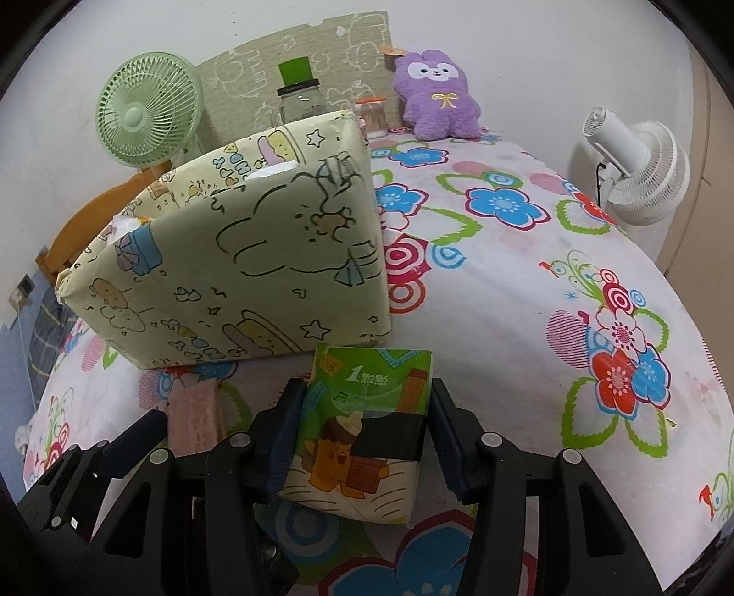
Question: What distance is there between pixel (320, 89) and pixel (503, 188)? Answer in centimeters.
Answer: 44.3 centimeters or so.

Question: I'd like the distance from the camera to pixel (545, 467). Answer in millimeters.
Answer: Roughly 63 millimeters.

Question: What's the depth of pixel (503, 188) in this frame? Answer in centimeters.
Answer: Estimated at 24.9 centimeters.

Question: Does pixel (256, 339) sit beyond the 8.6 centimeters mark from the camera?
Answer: yep

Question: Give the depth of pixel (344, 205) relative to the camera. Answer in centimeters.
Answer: The camera is 8.7 centimeters from pixel (344, 205).

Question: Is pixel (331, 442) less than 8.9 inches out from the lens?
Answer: yep

